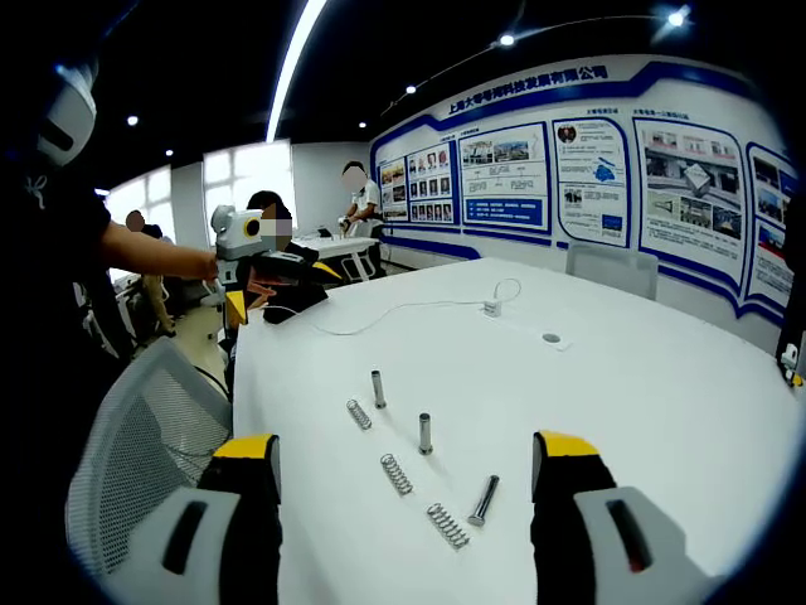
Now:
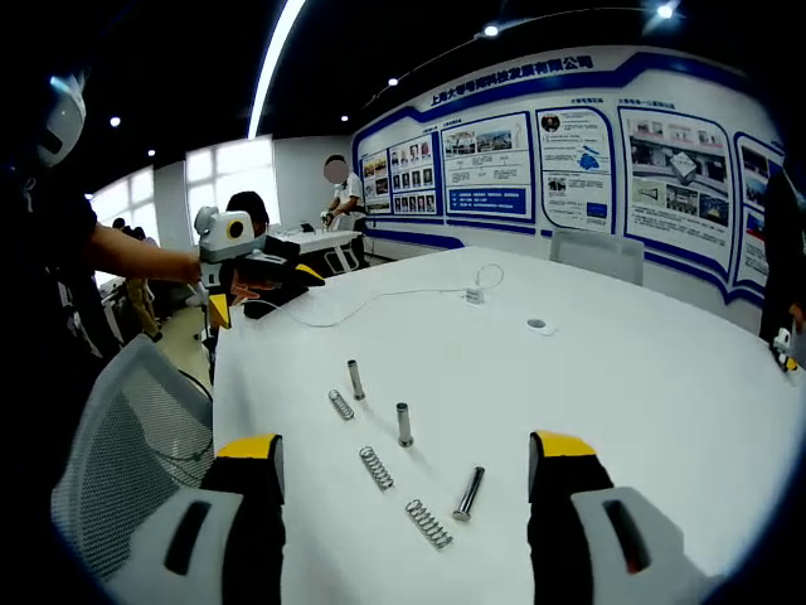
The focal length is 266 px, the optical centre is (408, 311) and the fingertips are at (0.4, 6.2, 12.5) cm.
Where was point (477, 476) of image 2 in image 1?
[492, 484]
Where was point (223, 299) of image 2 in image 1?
[240, 297]
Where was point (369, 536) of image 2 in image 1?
[388, 538]
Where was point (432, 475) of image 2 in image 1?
[450, 482]
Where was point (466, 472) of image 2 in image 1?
[482, 480]
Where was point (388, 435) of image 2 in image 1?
[408, 443]
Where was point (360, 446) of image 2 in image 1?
[381, 454]
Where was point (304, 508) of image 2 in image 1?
[319, 511]
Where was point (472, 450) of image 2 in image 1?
[487, 458]
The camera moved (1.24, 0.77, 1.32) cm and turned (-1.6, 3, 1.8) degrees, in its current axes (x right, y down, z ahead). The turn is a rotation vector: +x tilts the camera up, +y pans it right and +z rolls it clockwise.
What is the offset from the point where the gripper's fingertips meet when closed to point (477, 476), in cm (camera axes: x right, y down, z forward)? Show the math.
Match in image 1: (492, 484)
Lens distortion: too large to triangulate
Estimated depth ≈ 21.2 cm
Right of the camera ≈ 6.7 cm
Down from the camera ≈ 15.8 cm
Offset = (right, down, depth) − fingertips = (6.7, 15.8, 21.2) − (0.4, 6.2, 12.5) = (6.3, 9.6, 8.7) cm
If I closed now, would that point be between the fingertips? no
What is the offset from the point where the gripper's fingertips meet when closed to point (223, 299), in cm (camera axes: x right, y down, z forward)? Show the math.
Match in image 1: (240, 297)
Lens distortion: too large to triangulate
Estimated depth ≈ 25.1 cm
Right of the camera ≈ -21.2 cm
Down from the camera ≈ -1.4 cm
Offset = (right, down, depth) − fingertips = (-21.2, -1.4, 25.1) − (0.4, 6.2, 12.5) = (-21.6, -7.6, 12.6) cm
If I closed now, would that point be between the fingertips? no
